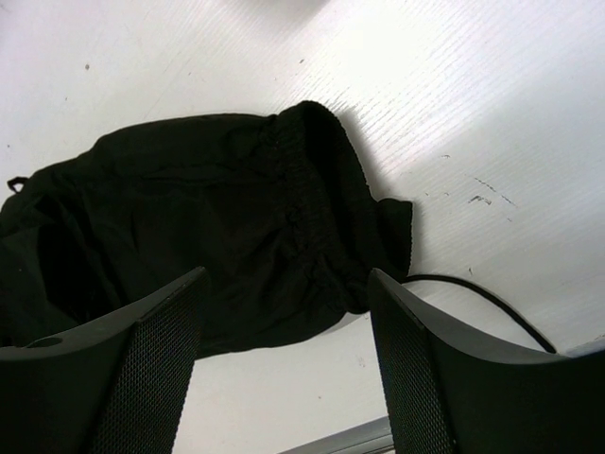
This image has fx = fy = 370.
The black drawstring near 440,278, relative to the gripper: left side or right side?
right
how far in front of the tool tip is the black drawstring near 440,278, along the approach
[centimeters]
7.5
